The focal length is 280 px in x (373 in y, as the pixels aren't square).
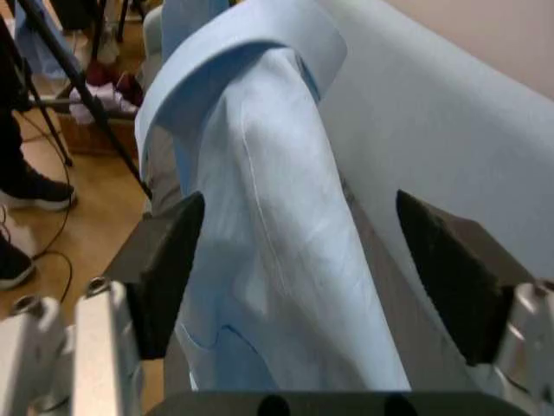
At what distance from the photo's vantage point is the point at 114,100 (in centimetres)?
127.0

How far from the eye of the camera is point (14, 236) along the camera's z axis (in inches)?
42.32

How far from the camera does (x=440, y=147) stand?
0.64 meters

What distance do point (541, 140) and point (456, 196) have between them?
15.7 centimetres

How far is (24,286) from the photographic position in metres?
0.98

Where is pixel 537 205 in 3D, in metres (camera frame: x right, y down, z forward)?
(0.450, -0.005, 0.483)

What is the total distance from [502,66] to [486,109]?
0.343 feet

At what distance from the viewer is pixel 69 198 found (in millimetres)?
1174

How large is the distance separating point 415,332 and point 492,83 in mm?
424

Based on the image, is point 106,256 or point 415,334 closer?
point 415,334

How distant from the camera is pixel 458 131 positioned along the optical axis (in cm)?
60.1

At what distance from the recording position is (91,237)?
1.11 m

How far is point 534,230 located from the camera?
19.19 inches

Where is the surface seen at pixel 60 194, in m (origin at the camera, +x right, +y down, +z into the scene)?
(-0.886, -0.046, 1.155)

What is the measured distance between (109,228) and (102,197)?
0.15 meters

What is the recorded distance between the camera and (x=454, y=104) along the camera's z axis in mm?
607

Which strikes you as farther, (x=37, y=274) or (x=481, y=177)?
(x=37, y=274)

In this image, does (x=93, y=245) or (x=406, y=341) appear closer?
(x=406, y=341)

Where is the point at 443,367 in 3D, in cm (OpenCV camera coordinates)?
(36.0, 25.4, 60.1)

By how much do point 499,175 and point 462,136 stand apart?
9.5 cm

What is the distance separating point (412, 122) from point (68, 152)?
147.0 cm
